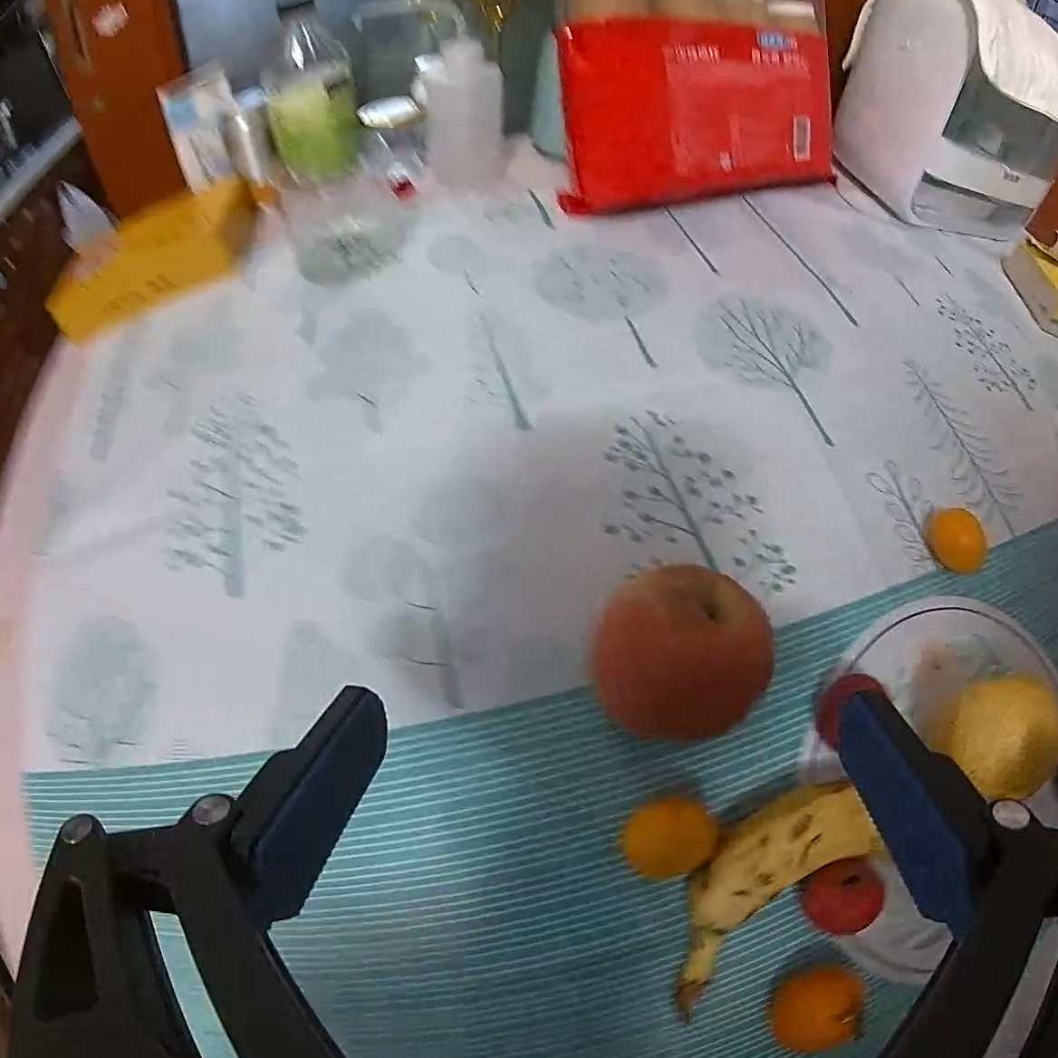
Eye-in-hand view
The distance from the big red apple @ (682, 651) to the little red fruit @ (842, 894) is 11.9 cm.
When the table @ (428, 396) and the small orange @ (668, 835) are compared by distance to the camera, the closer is the small orange.
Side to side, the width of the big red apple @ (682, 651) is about 6.6 cm.
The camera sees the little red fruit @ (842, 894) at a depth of 16.6 cm.
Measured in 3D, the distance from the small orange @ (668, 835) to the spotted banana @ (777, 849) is 4.2 cm.
